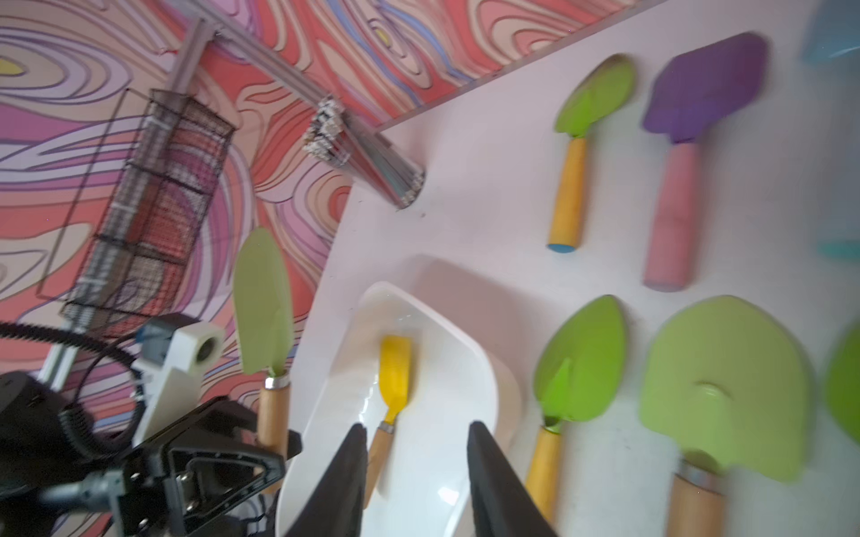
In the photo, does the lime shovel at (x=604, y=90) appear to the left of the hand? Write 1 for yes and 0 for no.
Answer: 0
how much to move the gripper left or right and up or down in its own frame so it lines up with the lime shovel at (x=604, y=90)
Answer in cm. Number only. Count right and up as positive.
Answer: (18.3, 10.2)
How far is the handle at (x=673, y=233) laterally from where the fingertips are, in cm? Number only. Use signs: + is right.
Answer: 18.4
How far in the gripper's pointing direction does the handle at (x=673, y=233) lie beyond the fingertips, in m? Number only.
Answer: 0.142
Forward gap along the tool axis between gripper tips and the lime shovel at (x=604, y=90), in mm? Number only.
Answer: 275
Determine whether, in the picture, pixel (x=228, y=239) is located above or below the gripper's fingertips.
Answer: above
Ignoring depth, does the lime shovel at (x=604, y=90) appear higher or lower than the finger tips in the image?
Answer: higher
